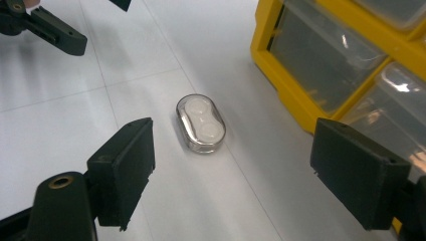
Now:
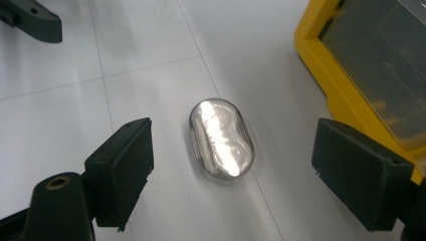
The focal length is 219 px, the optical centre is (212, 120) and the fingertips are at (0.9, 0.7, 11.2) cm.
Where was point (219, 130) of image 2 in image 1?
[199, 116]
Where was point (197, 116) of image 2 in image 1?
[182, 108]
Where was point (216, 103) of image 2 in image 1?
[195, 98]
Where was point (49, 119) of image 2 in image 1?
[65, 119]
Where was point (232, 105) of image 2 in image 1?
[208, 98]
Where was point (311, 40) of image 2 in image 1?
[262, 51]
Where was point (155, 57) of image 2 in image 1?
[145, 70]
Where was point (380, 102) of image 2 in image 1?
[314, 91]
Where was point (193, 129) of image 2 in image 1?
[180, 116]
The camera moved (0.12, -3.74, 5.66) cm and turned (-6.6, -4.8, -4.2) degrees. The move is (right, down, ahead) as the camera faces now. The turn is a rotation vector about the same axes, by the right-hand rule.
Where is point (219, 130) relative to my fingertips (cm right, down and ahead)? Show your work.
Match in image 1: (199, 116)
Lens distortion: small
With the camera's turn undone = (199, 116) rotated by (6.6, 4.8, 4.2) degrees = (219, 90)
Shift in y = 90 - 130 = -40 px
Pixels from centre = 90 - 120 = -30 px
Depth = (focal length * move down - pixels from centre * move ahead) / shift = (219 * (-3.74) - (-30) * 5.66) / (-40) = (-819.06 - (-169.8)) / (-40) = -649.26 / (-40) = 16.2 cm
Right of the camera = (x - centre x) * depth / focal length = (219 - 212) * 16.2 / 219 = 0.5 cm
Down from the camera = (y - centre y) * depth / focal length = (130 - 120) * 16.2 / 219 = 0.7 cm
Offset = (right, down, depth) - fingertips = (0.5, 0.7, 16.2) - (0.9, 0.7, 11.2) = (-0.4, 0.0, 5.0) cm
Would closing now pinch that exact spot? no
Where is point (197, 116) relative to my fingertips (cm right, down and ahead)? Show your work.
Match in image 1: (182, 108)
Lens distortion: small
With the camera's turn undone = (182, 108) rotated by (6.6, 4.8, 4.2) degrees = (202, 81)
Shift in y = 81 - 116 = -35 px
Pixels from centre = 81 - 120 = -39 px
Depth = (focal length * move down - pixels from centre * move ahead) / shift = (219 * (-3.74) - (-39) * 5.66) / (-35) = (-819.06 - (-220.74)) / (-35) = -598.32 / (-35) = 17.1 cm
Right of the camera = (x - centre x) * depth / focal length = (197 - 212) * 17.1 / 219 = -1.2 cm
Down from the camera = (y - centre y) * depth / focal length = (116 - 120) * 17.1 / 219 = -0.3 cm
Offset = (right, down, depth) - fingertips = (-1.2, -0.3, 17.1) - (0.9, 0.7, 11.2) = (-2.1, -1.0, 5.9) cm
Would closing now pinch that exact spot? no
